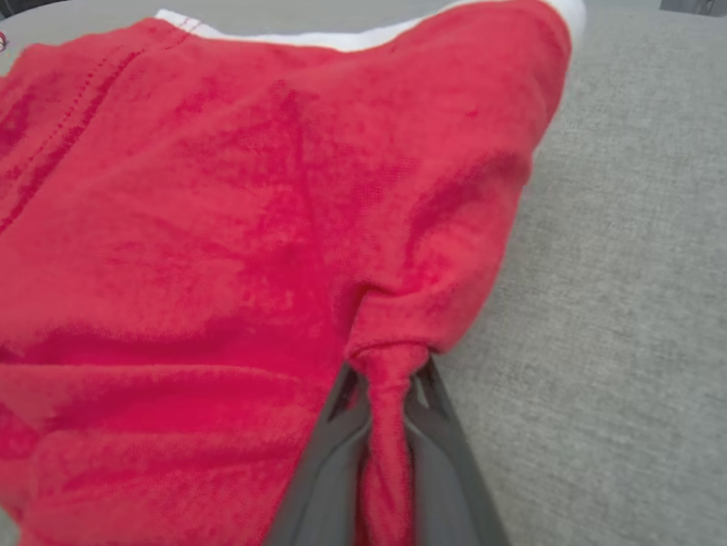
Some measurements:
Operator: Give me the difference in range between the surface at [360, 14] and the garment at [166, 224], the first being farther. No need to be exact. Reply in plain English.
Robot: Behind the garment at [166, 224], at a greater camera distance, sits the surface at [360, 14], by 0.15 metres.
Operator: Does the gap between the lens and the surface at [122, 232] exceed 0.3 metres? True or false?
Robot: False
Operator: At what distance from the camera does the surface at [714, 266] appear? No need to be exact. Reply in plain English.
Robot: The distance from the camera to the surface at [714, 266] is 0.12 metres.
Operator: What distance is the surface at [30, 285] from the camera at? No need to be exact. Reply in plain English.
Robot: Relative to the camera, the surface at [30, 285] sits at a depth of 0.12 metres.
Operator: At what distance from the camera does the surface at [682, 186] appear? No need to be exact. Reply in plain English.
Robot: The z-distance from the camera to the surface at [682, 186] is 0.14 metres.
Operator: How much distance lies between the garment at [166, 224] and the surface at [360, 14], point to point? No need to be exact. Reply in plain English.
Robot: As the crow flies, the garment at [166, 224] to the surface at [360, 14] is 0.21 metres.
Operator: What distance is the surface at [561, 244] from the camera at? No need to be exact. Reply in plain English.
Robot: The surface at [561, 244] is at a depth of 0.13 metres.
